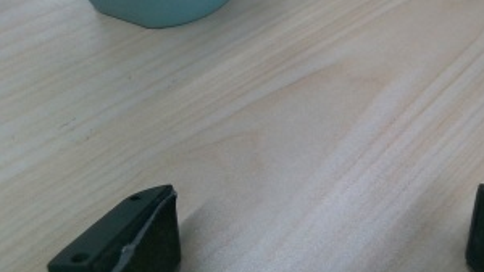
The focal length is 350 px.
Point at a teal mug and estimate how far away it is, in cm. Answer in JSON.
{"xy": [157, 7], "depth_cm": 13.7}
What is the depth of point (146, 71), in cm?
13.6
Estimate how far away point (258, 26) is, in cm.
14.9
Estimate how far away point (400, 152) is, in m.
0.120
